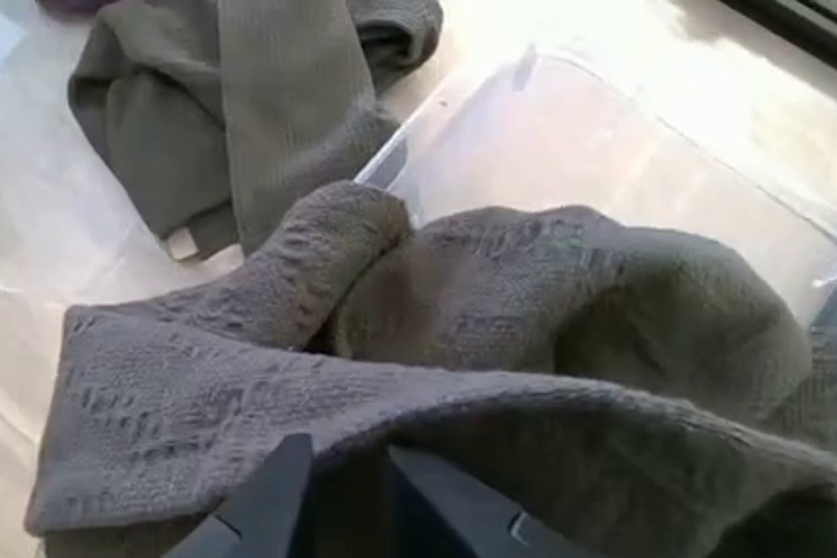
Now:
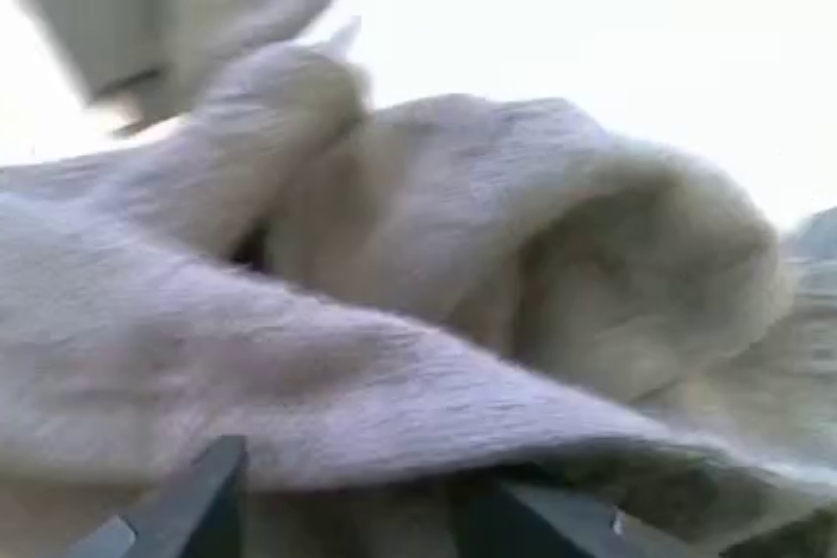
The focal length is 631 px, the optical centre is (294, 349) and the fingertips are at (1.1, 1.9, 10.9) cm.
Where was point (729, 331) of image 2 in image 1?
[751, 396]
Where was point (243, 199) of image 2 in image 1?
[309, 308]
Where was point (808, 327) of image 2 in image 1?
[836, 389]
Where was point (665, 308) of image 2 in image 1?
[692, 378]
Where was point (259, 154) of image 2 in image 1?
[322, 268]
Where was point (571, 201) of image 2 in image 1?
[597, 290]
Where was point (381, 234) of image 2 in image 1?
[432, 330]
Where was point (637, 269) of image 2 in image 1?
[662, 348]
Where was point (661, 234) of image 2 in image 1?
[678, 315]
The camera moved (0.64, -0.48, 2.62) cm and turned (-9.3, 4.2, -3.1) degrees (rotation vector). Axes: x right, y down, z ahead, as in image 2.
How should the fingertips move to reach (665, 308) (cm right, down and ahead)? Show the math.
Match in image 1: (692, 378)
Lens distortion: small
Corrected for the turn = (692, 378) rotated by (9.3, -4.2, 3.1) degrees = (632, 296)
Shift in x = 632 - 665 = -33 px
Pixels from centre = 632 - 294 = 338 px
Depth = (focal length * move right - pixels from centre * move ahead) / shift = (631 * 0.64 - 338 * 2.62) / (-33) = (403.84 - 885.56) / (-33) = -481.72 / (-33) = 14.6 cm
Right of the camera = (x - centre x) * depth / focal length = (665 - 294) * 14.6 / 631 = 8.6 cm
Down from the camera = (y - centre y) * depth / focal length = (308 - 349) * 14.6 / 631 = -0.9 cm
From the fingertips = (right, down, depth) - fingertips = (8.6, -0.9, 14.6) - (1.1, 1.9, 10.9) = (7.5, -2.8, 3.7) cm
Would closing now pinch that exact spot? no
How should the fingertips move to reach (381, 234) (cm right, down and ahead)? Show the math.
Match in image 1: (432, 330)
Lens distortion: small
Corrected for the turn = (432, 330) rotated by (9.3, -4.2, 3.1) degrees = (390, 233)
Shift in x = 390 - 381 = 9 px, too small to triangulate
Estimated depth: about 14.8 cm
Right of the camera = (x - centre x) * depth / focal length = (381 - 294) * 14.8 / 631 = 2.0 cm
Down from the camera = (y - centre y) * depth / focal length = (234 - 349) * 14.8 / 631 = -2.7 cm
From the fingertips = (right, down, depth) - fingertips = (2.0, -2.7, 14.8) - (1.1, 1.9, 10.9) = (0.9, -4.6, 3.9) cm
Would closing now pinch that exact spot? no
